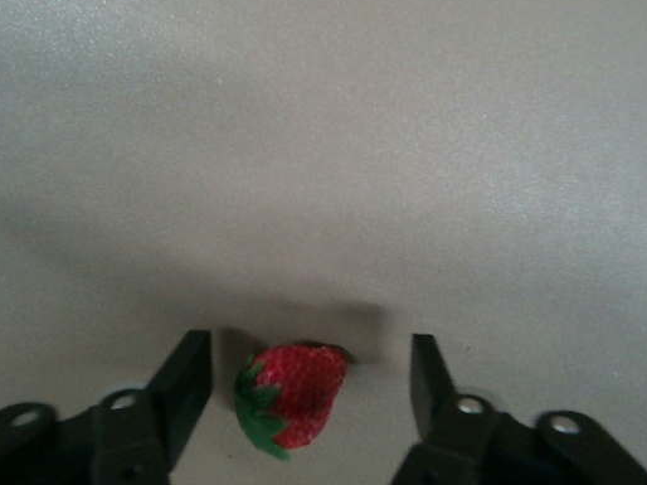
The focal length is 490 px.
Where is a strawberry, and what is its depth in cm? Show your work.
Pixel: (288, 387)
Edges: (239, 375), (329, 411)
Span in pixels = √((329 − 239)² + (411 − 375)²) = 97 px
Physical span ≈ 2.9 cm
Distance = focal length × physical span / span in pixels = 490 × 2.9 / 97 = 14.6 cm
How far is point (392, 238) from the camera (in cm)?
15.9
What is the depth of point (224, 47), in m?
0.149
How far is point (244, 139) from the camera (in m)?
0.152
